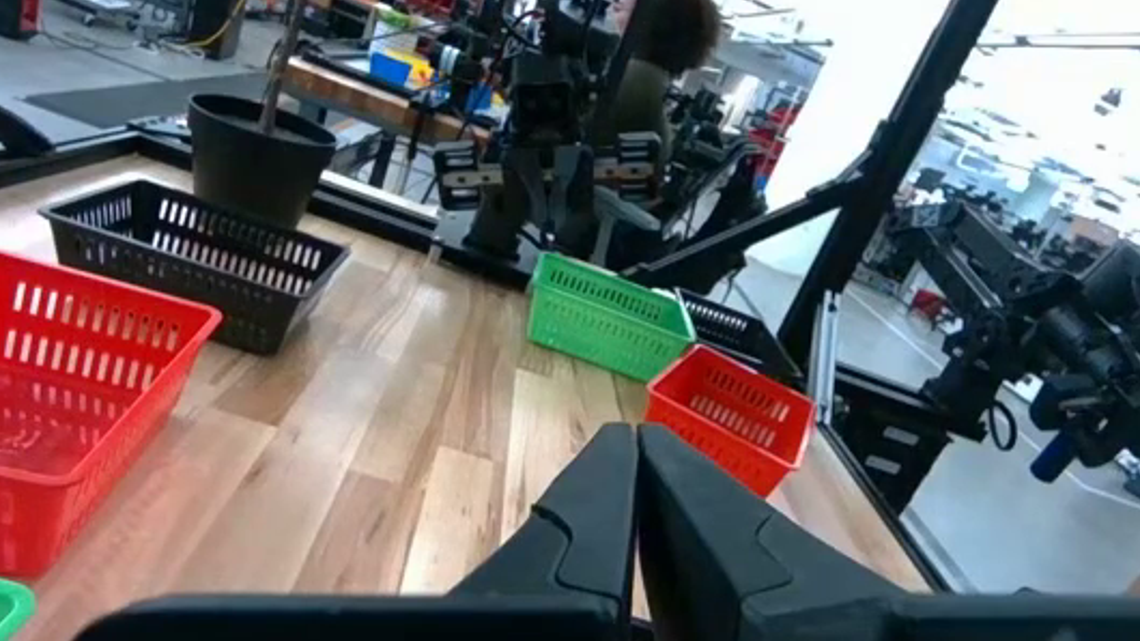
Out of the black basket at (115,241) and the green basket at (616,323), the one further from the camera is the green basket.
